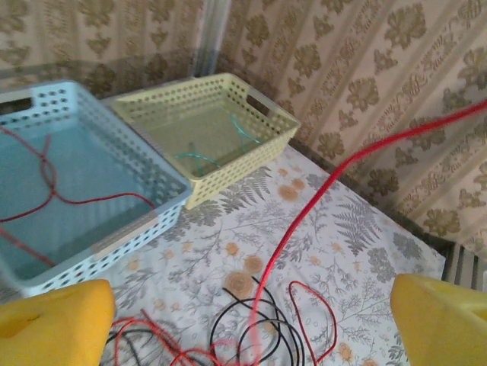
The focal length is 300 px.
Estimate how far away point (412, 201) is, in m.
0.63
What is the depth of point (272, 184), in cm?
56.6
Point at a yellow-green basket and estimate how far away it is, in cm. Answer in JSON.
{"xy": [236, 174], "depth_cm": 50.7}
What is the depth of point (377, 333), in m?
0.41
